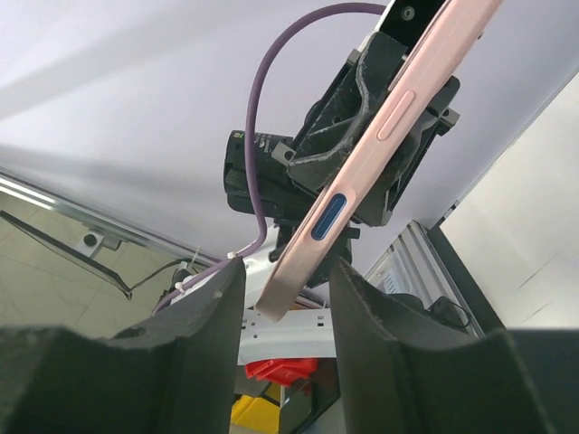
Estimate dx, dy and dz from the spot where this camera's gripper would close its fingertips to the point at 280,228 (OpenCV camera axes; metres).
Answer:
(-0.008, -0.011, 0.190)

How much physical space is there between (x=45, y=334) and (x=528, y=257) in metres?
0.539

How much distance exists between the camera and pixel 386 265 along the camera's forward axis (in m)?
0.753

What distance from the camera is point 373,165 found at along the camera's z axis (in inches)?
4.64

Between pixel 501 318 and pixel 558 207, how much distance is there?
16.0 cm

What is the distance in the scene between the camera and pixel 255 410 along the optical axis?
241.9 centimetres

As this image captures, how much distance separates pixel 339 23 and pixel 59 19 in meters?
0.436

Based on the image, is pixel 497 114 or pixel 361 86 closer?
pixel 361 86

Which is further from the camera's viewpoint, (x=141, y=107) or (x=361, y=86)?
(x=141, y=107)

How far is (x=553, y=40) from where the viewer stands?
558 mm

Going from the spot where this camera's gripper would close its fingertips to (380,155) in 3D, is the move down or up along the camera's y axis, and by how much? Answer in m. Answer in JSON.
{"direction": "up", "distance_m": 0.039}

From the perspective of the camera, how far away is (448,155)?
2.181 ft

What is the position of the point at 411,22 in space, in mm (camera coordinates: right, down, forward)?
(71, -118, 207)

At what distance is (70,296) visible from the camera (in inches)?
102.46

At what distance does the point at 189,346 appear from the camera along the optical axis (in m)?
0.071

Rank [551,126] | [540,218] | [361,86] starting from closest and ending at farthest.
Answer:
[361,86], [540,218], [551,126]

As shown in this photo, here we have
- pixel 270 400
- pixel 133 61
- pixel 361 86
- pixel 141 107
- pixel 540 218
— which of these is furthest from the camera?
pixel 270 400

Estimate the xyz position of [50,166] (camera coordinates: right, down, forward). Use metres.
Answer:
(-0.470, -0.107, 0.683)

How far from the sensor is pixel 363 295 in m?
0.098

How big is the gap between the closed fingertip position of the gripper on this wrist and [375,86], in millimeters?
95

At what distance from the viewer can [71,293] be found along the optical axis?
2618 millimetres

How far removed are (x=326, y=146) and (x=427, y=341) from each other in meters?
0.141

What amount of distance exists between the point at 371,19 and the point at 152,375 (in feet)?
1.985

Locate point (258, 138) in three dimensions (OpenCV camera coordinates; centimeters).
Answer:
(-2.5, -6.4, 27.2)

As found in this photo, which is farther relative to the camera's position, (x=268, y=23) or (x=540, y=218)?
(x=268, y=23)

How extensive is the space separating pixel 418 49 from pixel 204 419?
120 mm

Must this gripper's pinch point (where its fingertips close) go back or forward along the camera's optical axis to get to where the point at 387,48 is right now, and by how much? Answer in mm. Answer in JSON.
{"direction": "forward", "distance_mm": 43}
